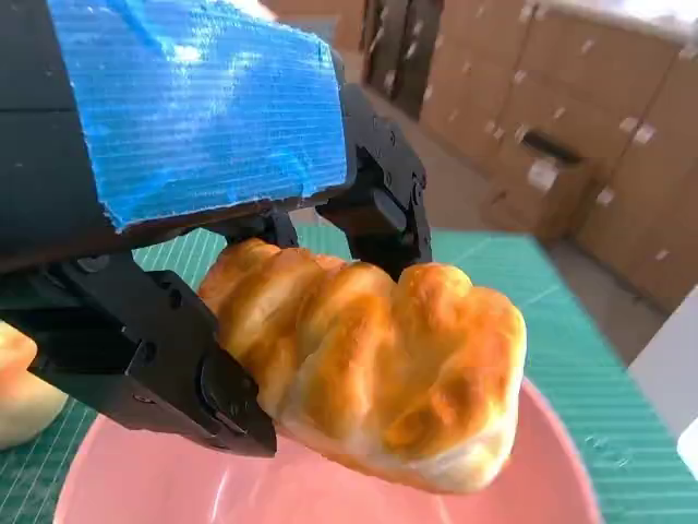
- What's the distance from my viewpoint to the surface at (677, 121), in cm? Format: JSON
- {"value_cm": 138.6}
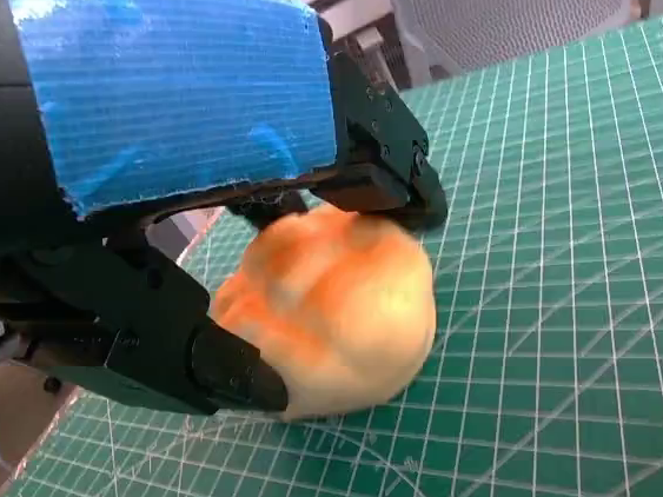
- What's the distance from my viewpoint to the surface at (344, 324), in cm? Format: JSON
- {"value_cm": 12.6}
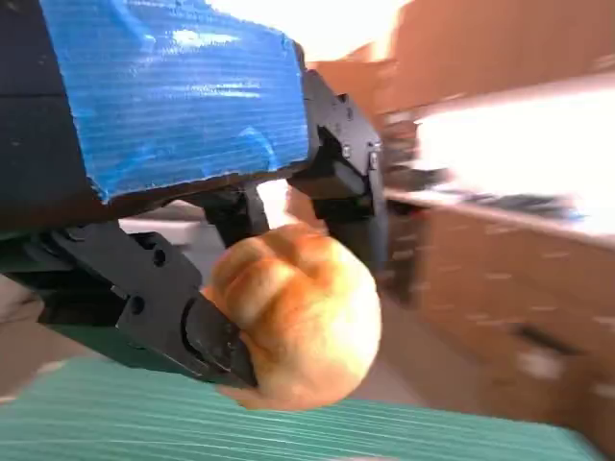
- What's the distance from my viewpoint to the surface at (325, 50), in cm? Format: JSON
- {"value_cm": 364.3}
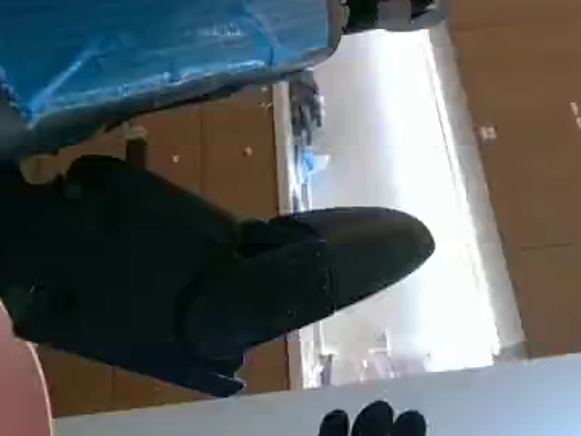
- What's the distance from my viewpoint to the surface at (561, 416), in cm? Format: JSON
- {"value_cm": 90.8}
